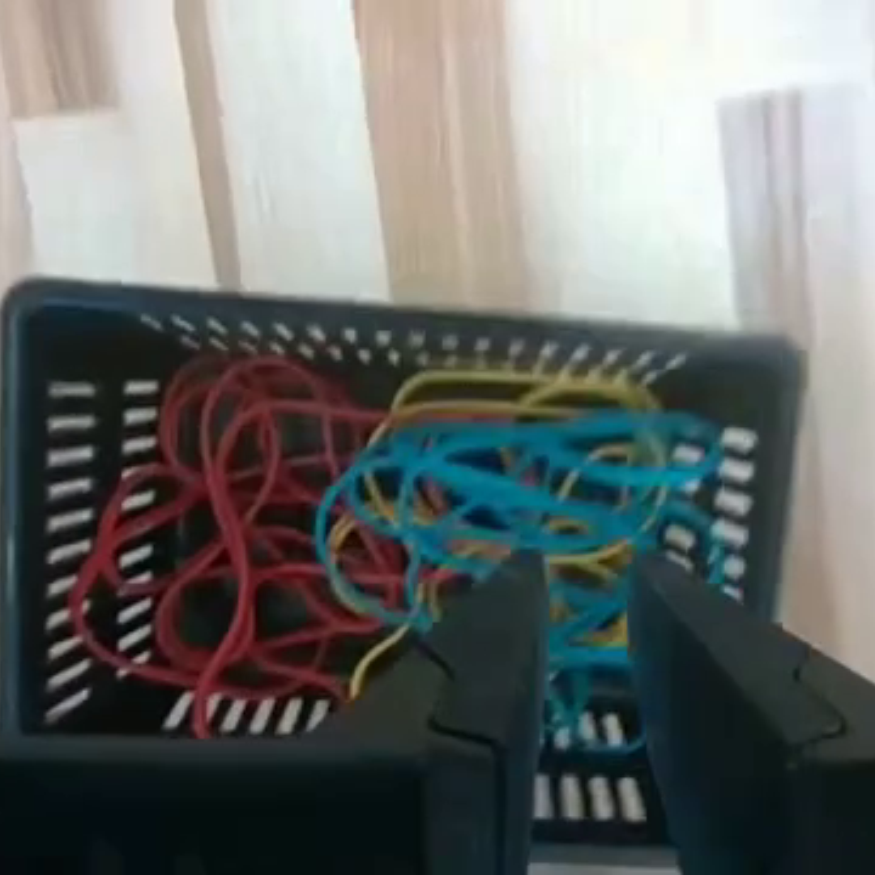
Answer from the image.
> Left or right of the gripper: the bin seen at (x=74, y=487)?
left
